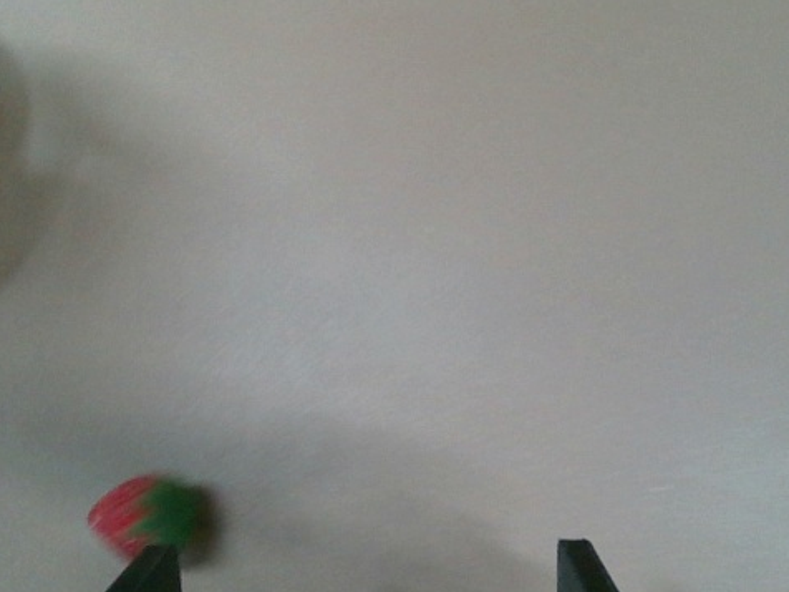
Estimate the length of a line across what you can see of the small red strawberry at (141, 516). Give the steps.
True size ≈ 4.0 cm
Edges: (90, 526), (204, 504)
Apparent size = √((204 − 90)² + (526 − 504)²) = 116 px
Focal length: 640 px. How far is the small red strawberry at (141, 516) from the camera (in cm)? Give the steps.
Depth = focal length × true size / apparent size = 640 × 4.0 / 116 = 22.1 cm
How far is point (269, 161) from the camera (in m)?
0.27
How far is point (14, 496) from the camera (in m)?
0.26
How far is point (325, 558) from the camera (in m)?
0.22
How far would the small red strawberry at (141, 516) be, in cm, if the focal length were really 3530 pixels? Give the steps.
Depth = focal length × true size / apparent size = 3530 × 4.0 / 116 = 121.7 cm
